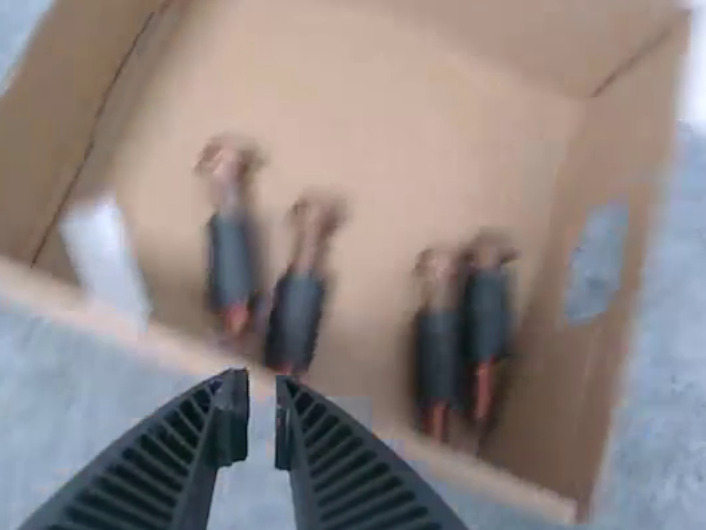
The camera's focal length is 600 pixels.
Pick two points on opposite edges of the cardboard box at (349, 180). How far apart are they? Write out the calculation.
True span ~ 20.1 cm
Opposite edges: (3, 87), (642, 259)
Span in the image = sqrt((642 - 3)**2 + (259 - 87)**2) = 662 px
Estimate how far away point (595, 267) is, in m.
0.214
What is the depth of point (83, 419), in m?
0.215
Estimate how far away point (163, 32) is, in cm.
24.8
